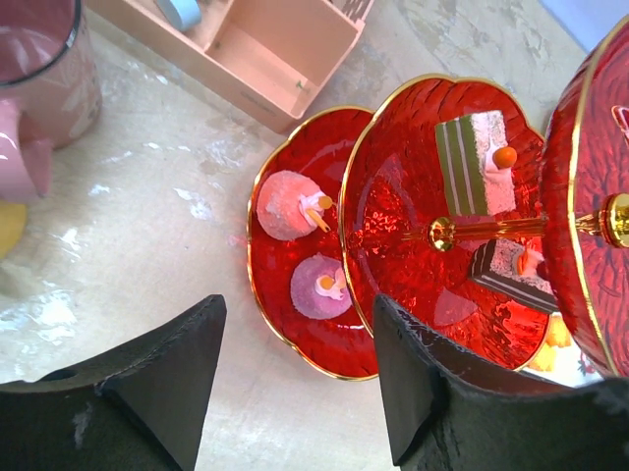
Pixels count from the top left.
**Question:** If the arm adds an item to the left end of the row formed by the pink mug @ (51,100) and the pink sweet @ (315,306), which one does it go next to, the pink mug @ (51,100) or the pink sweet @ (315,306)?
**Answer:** the pink mug

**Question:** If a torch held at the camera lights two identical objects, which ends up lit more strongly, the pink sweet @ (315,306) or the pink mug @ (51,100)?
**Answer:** the pink mug

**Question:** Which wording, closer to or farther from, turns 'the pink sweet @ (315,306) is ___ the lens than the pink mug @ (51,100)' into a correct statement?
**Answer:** farther from

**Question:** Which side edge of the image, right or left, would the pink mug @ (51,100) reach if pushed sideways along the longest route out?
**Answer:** right

